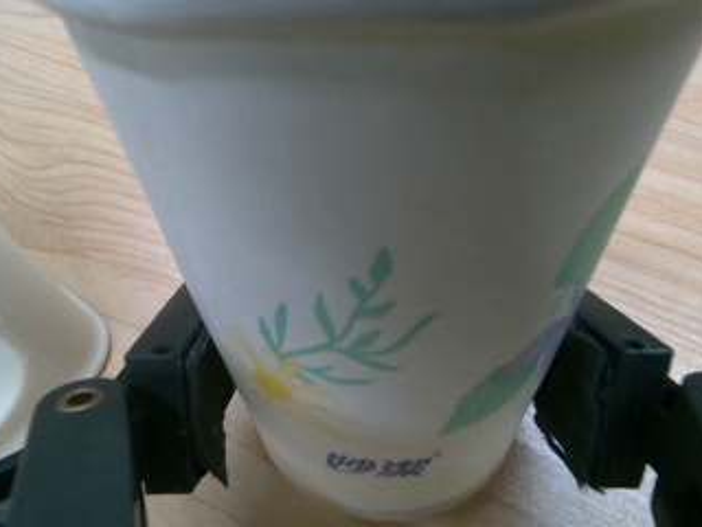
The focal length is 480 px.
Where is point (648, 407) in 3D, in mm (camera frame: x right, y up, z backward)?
(43, -21, -70)

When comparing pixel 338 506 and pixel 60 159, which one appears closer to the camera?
pixel 338 506

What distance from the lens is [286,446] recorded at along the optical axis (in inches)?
2.92

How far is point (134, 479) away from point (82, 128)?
16.7 cm

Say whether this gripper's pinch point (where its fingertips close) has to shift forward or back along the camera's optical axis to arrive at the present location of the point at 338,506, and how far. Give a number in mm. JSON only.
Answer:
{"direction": "back", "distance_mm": 32}

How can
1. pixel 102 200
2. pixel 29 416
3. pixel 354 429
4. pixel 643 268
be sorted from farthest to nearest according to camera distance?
pixel 102 200, pixel 643 268, pixel 29 416, pixel 354 429

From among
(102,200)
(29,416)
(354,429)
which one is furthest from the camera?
(102,200)

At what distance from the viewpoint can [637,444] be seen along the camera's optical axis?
72 millimetres

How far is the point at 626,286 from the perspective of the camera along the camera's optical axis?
0.421 feet

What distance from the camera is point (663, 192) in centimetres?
14.7

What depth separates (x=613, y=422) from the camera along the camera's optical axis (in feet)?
0.234

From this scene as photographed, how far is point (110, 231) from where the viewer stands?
0.480 ft

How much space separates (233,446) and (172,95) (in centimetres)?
9.0

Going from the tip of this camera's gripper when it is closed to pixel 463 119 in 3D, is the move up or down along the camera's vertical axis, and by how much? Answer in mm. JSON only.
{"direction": "up", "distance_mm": 19}

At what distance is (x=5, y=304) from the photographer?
0.093m

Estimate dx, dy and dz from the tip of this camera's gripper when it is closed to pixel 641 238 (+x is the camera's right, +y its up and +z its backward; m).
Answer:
(0.078, 0.016, -0.025)

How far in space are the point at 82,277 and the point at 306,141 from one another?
12.5 centimetres

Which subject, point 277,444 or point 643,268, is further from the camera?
point 643,268

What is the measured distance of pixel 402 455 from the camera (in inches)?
2.65

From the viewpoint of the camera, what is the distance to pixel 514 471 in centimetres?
10.2

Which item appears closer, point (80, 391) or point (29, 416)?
point (80, 391)

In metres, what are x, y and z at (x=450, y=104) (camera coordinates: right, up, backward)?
(0.007, 0.012, -0.035)

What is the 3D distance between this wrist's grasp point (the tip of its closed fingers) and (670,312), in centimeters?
7.7

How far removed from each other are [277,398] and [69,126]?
6.64 inches

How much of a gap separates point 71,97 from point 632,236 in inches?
8.30

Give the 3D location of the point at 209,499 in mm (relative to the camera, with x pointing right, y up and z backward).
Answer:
(-31, -51, -101)

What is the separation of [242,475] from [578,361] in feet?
0.238
